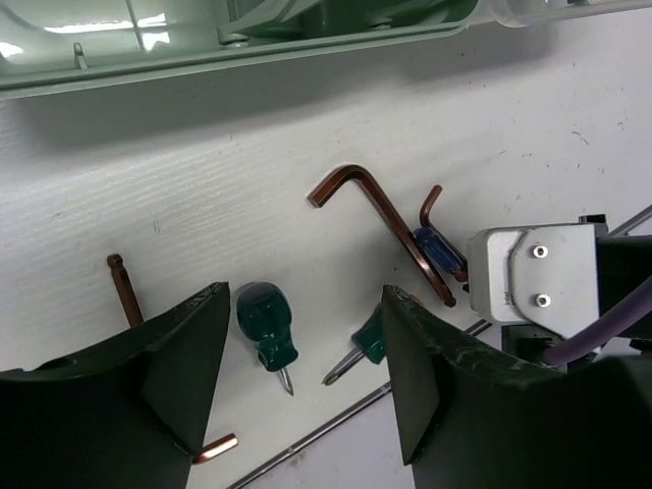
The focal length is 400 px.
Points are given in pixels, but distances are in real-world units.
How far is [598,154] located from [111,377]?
523 millimetres

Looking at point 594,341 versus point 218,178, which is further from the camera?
point 218,178

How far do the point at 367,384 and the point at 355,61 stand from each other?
0.838 feet

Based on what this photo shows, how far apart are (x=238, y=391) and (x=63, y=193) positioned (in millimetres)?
170

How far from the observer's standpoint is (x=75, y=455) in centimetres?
6.1

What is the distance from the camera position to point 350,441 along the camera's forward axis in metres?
0.35

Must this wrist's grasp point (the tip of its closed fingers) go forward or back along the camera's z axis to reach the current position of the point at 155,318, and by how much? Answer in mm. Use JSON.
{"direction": "back", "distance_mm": 43}

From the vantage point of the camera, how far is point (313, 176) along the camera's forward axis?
0.28m

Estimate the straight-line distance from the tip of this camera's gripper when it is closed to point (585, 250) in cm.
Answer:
11.3

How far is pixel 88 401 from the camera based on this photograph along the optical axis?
0.06 m

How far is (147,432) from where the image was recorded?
3.18 inches

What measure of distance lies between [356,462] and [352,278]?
0.566 ft

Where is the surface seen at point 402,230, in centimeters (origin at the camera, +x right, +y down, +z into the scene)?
(6.7, -1.4, 31.6)

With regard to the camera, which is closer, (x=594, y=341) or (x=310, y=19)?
(x=594, y=341)

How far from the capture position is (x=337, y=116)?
274 mm

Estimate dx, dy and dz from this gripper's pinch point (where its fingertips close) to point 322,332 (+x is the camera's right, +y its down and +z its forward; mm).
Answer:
(9, 48, 159)

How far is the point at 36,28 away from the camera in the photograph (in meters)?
0.18

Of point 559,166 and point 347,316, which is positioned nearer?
point 347,316

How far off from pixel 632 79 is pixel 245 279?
1.573 feet

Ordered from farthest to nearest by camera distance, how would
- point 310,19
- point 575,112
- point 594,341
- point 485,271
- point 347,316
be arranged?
point 575,112 > point 347,316 > point 310,19 > point 485,271 > point 594,341

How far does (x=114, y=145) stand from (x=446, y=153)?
0.25 meters

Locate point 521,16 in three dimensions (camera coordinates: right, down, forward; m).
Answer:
(0.099, -0.113, 0.192)

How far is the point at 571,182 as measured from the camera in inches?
16.77

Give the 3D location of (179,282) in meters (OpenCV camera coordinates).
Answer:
(-0.086, 0.021, 0.247)

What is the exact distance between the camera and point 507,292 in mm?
162

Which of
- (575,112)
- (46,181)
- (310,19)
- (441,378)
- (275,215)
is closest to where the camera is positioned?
(441,378)

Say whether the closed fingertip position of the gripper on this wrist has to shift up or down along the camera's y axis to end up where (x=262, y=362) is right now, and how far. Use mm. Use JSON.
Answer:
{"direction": "down", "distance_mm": 61}
